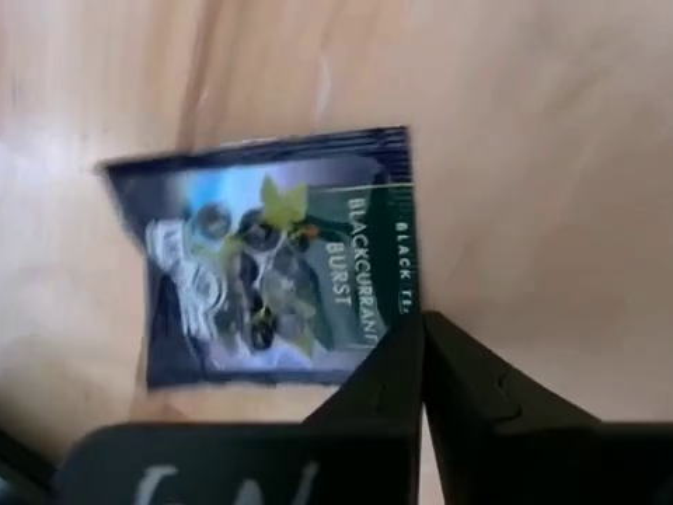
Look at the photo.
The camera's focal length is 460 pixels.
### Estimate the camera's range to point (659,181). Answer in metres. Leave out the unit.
0.080

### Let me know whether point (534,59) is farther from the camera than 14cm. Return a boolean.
False

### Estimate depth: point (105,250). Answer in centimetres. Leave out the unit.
14.6

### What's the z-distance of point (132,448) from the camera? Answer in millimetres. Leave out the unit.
36

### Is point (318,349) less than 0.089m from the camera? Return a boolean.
False

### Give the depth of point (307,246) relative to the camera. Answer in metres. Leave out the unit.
0.112

